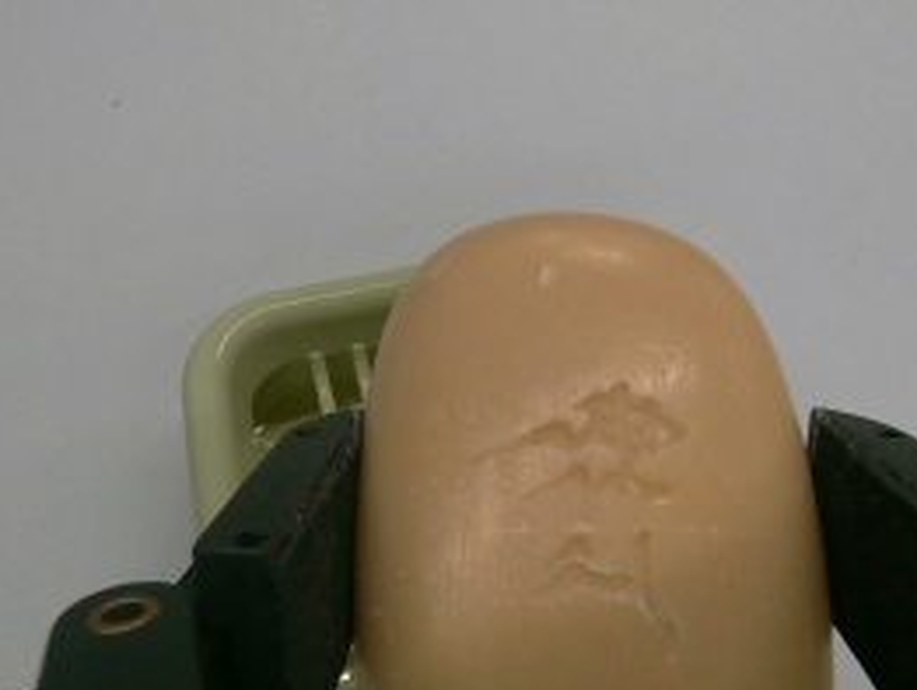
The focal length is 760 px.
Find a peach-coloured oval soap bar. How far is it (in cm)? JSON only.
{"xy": [593, 586], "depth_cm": 7.5}
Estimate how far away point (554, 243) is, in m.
0.092
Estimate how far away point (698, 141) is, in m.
0.223
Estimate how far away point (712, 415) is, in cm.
8.3
